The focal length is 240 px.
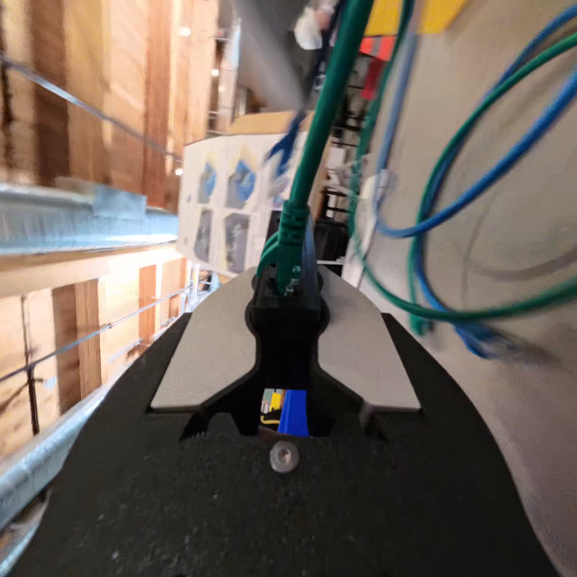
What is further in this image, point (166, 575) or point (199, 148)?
point (199, 148)

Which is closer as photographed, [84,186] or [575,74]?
[575,74]

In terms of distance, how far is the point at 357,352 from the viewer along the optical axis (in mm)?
77

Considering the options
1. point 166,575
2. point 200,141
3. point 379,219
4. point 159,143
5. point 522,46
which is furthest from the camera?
point 159,143

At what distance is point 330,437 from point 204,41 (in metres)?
6.521

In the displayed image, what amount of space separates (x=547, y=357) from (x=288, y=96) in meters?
0.163

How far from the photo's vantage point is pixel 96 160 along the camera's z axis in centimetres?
265.3

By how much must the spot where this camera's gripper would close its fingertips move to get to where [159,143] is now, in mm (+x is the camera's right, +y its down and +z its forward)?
(-1995, -2223, 3593)

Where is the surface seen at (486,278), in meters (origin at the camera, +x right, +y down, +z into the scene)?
(0.127, -0.007, 0.156)

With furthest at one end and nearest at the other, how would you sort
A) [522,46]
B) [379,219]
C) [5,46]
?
[5,46], [379,219], [522,46]

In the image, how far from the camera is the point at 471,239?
0.176m

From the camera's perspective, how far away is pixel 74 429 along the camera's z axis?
2654 mm

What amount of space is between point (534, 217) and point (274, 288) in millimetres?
149

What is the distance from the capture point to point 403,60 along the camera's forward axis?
0.440 meters

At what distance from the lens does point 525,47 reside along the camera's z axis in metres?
0.161

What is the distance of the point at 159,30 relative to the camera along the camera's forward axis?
340.2 centimetres

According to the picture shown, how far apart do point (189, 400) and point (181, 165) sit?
5.491 meters

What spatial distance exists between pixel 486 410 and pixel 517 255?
9.0 centimetres

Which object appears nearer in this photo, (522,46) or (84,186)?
(522,46)

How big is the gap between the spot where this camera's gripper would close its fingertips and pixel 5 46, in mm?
3551

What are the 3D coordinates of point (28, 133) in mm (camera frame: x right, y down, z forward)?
(-2410, -1435, 2243)

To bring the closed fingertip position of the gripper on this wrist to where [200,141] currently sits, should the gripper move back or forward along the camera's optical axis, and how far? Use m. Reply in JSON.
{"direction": "forward", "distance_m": 0.420}

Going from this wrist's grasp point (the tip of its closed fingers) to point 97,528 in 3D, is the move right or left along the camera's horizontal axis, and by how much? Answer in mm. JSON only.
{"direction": "left", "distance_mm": 30}

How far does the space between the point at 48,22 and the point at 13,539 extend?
4.824 meters

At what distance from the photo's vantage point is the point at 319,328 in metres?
0.087

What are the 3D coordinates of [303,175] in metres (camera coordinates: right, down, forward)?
(0.004, -0.032, 0.069)

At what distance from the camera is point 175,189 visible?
4861 mm
